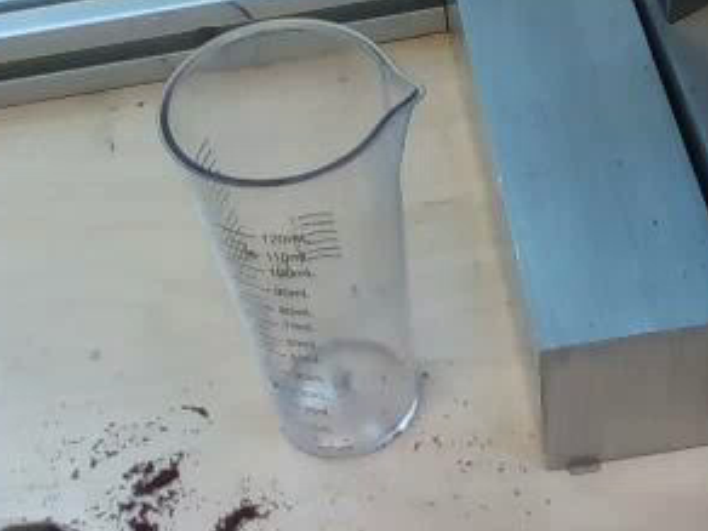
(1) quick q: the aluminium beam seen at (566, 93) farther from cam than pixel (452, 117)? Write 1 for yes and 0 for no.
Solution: 0
